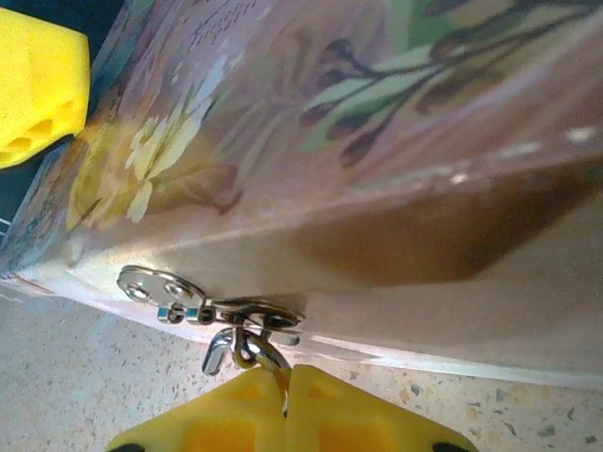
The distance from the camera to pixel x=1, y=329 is 18.4 inches.
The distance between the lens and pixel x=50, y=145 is 6.1 inches.
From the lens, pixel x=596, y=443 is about 3.6 inches away.
